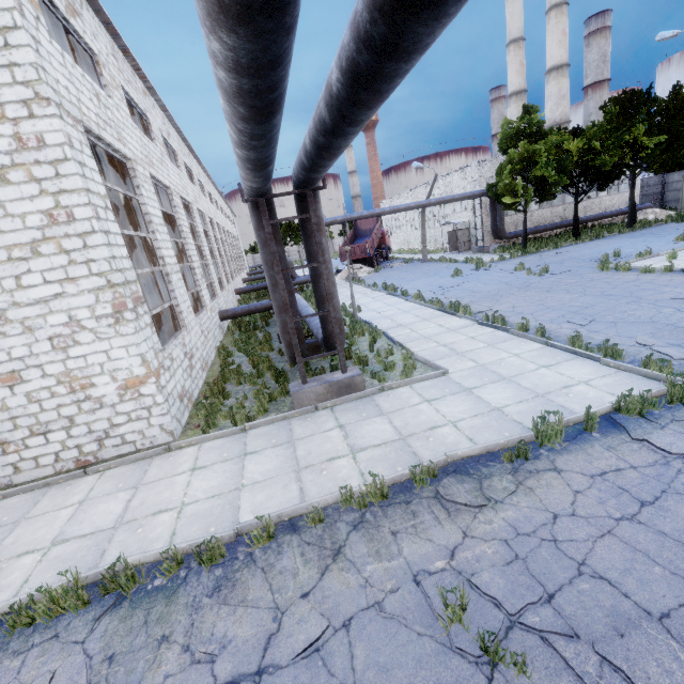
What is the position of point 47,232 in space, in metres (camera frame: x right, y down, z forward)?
(-5.56, -2.07, 6.45)

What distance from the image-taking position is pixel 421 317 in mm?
14125

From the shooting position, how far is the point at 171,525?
5340 millimetres

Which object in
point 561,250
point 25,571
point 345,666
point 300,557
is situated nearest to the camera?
point 345,666

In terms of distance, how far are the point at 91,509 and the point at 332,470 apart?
14.2 feet

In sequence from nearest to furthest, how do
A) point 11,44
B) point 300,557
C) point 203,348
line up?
point 300,557 → point 11,44 → point 203,348

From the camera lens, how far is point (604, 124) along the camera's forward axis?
78.7 feet

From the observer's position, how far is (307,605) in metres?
3.67

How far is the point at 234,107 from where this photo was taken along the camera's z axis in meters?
2.76

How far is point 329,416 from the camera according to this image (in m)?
7.70

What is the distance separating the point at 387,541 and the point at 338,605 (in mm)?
947

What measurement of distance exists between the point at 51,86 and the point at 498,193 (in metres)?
28.1

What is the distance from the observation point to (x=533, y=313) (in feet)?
39.1

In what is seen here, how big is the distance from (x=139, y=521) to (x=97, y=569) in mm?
975

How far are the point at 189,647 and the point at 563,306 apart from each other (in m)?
13.5

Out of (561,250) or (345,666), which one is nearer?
(345,666)

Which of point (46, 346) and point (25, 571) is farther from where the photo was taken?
point (46, 346)

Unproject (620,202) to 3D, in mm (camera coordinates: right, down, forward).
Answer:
(28543, -14299, 35062)

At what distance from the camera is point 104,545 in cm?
520

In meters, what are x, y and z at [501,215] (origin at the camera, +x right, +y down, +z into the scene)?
(14.07, -11.16, 30.12)

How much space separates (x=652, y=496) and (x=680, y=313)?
8133 mm

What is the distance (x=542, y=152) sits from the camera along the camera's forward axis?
941 inches

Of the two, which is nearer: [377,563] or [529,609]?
[529,609]
